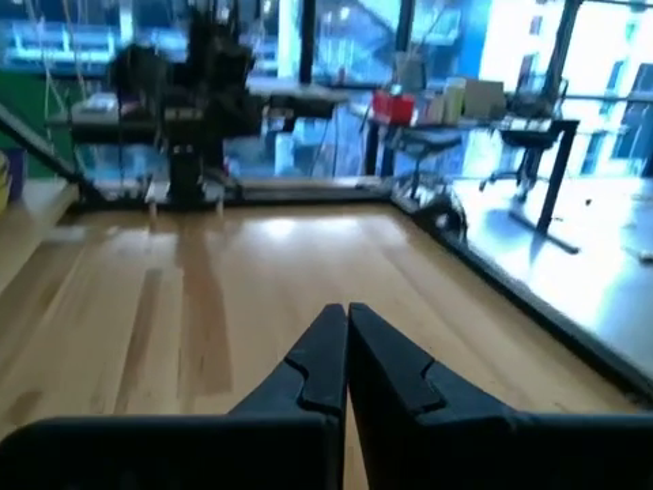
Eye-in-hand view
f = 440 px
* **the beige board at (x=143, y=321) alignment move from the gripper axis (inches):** left 6.7, down 6.5
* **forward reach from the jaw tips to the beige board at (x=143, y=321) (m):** 0.286
